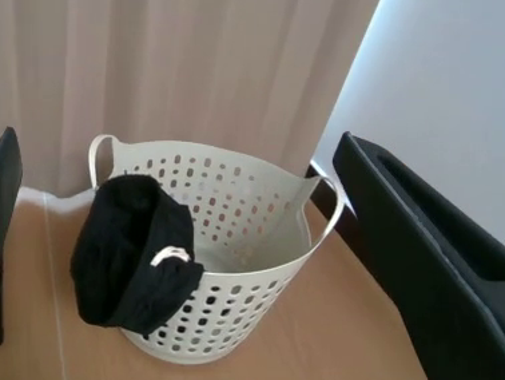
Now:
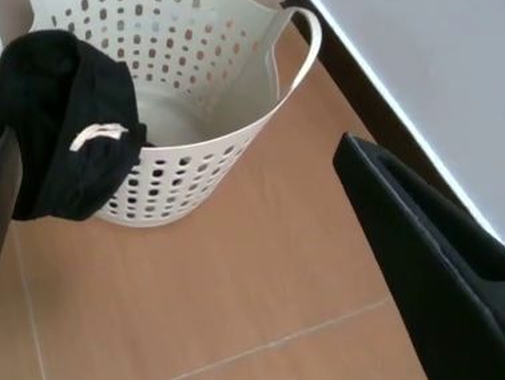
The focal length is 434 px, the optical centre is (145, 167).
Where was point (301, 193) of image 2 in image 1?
[330, 347]
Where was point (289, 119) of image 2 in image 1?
[313, 278]
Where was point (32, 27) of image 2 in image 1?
[112, 175]
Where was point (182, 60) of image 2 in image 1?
[221, 217]
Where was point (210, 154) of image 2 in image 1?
[257, 286]
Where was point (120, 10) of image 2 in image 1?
[175, 171]
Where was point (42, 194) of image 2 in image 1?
[122, 301]
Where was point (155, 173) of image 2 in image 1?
[209, 300]
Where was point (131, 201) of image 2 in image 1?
[180, 330]
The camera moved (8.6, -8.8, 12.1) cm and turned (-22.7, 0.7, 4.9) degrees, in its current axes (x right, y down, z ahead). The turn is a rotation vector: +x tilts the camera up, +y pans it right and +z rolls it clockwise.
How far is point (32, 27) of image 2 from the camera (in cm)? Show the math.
Match in image 1: (112, 175)
Lens distortion: small
Corrected for the turn = (112, 175) rotated by (22.7, -0.7, -4.9) degrees = (97, -2)
Disparity in x = 97 - 32 = 65 px
Pixels from centre = 97 - 145 = -48 px
Depth = (focal length * move right - pixels from centre * move ahead) / disparity = (434 * 8.6 - (-48) * 12.1) / 65 = (3732.4 - (-580.8)) / 65 = 4313.2 / 65 = 66.4 cm
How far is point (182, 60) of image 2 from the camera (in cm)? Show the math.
Match in image 1: (221, 217)
Lens distortion: small
Corrected for the turn = (221, 217) rotated by (22.7, -0.7, -4.9) degrees = (215, 35)
Disparity in x = 215 - 182 = 33 px
Pixels from centre = 215 - 145 = 70 px
Depth = (focal length * move right - pixels from centre * move ahead) / disparity = (434 * 8.6 - 70 * 12.1) / 33 = (3732.4 - 847) / 33 = 2885.4 / 33 = 87.4 cm
